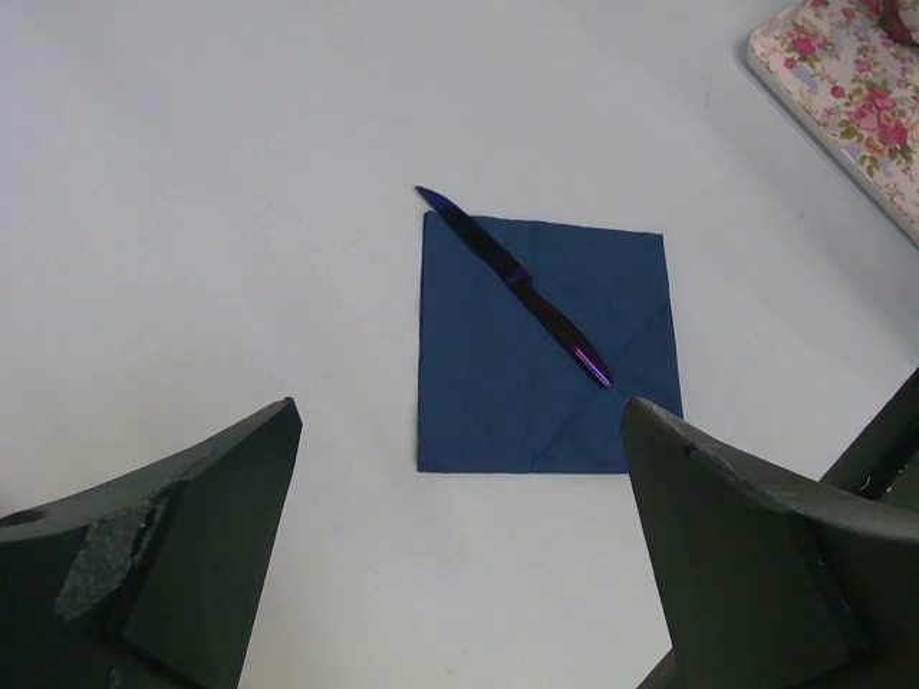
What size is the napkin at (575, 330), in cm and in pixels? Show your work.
True size ≈ 20.3 cm
Opposite edges: (420, 330), (672, 330)
Apparent size = 672 - 420 = 252 px
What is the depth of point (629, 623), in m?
0.389
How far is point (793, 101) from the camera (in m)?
0.527
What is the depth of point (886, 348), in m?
0.481
